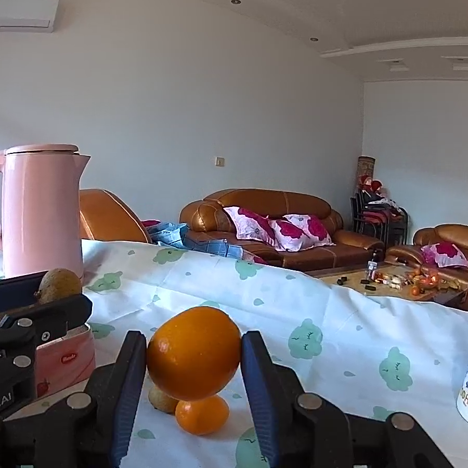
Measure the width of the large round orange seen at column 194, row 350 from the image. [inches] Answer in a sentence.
Measured across, the large round orange seen at column 194, row 350 comes to 1.5 in.
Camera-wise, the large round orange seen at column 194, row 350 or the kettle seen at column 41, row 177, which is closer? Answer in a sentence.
In the depth comparison of the large round orange seen at column 194, row 350 and the kettle seen at column 41, row 177, the closer one is the large round orange.
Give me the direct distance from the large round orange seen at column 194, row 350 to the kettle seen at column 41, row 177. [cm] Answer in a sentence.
The 3D distance between the large round orange seen at column 194, row 350 and the kettle seen at column 41, row 177 comes to 40.2 cm.
